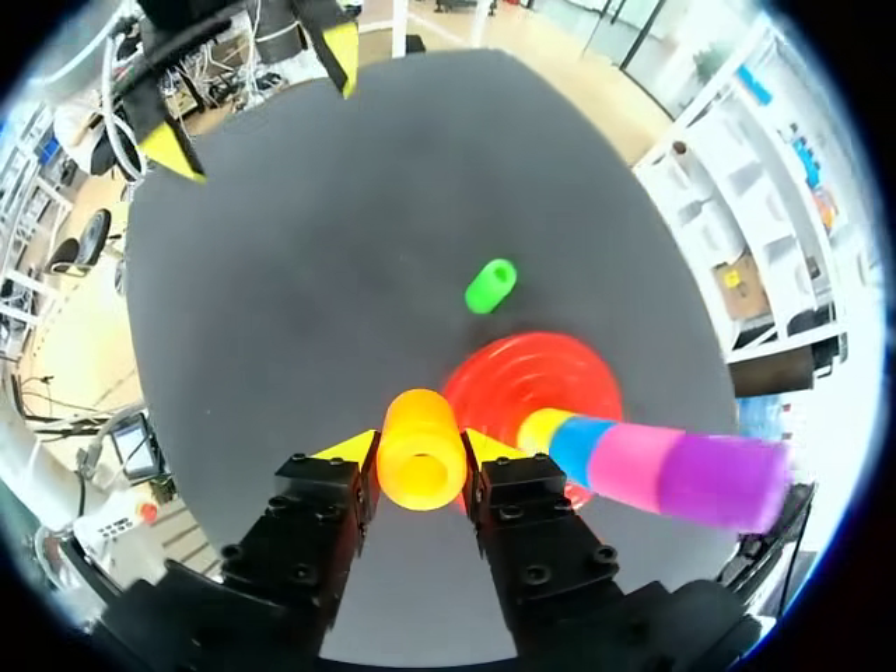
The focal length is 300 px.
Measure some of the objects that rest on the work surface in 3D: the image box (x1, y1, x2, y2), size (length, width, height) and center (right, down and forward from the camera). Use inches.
green plastic cylinder: [465, 259, 517, 314], [1.2, 1.0, 2.1], [1.2, -1.4, 8.8] in

